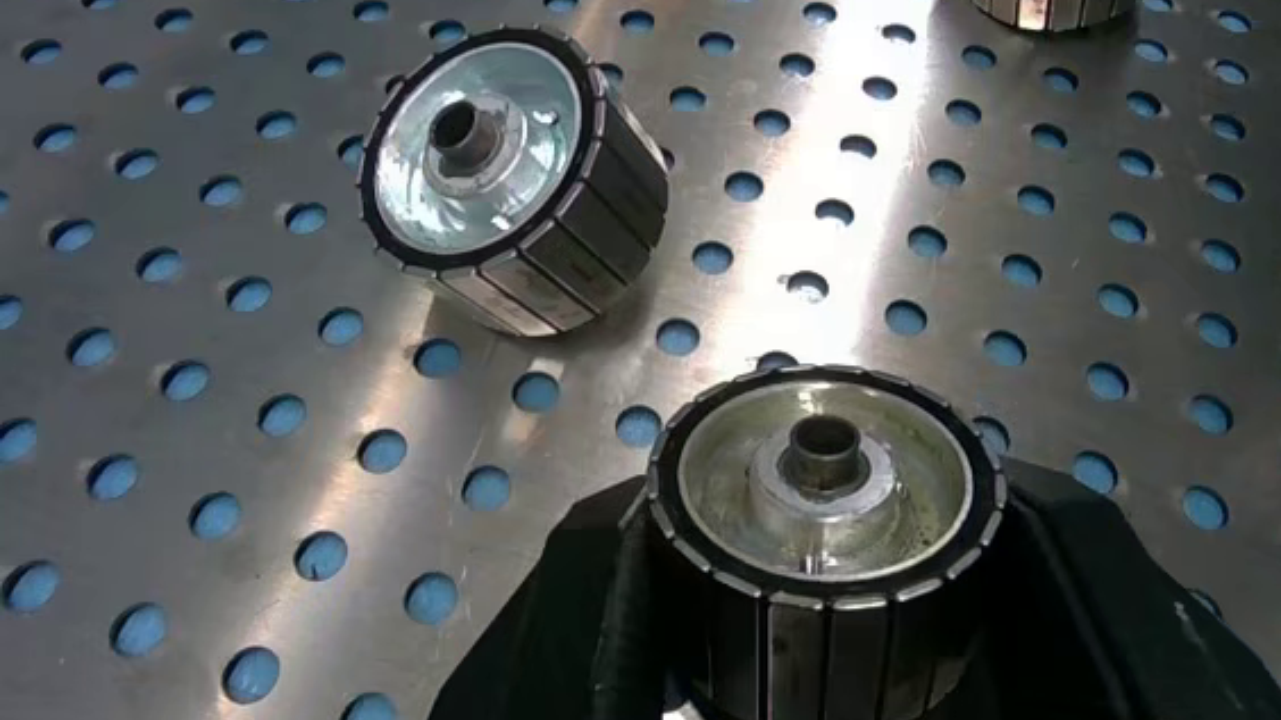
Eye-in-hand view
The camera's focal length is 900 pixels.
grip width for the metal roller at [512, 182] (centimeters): 4.1
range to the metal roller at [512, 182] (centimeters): 11.1
